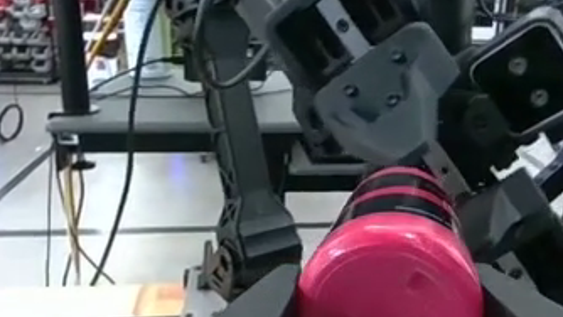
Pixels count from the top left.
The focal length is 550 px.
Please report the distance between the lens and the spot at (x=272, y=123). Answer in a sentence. Its depth is about 40.9 inches.
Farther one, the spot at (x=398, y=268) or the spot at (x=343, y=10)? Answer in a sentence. It would be the spot at (x=343, y=10).
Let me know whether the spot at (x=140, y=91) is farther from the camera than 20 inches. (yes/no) yes
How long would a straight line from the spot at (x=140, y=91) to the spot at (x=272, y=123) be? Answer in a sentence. My estimate is 13.7 inches.
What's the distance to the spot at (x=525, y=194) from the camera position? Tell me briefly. Around 8.9 inches.
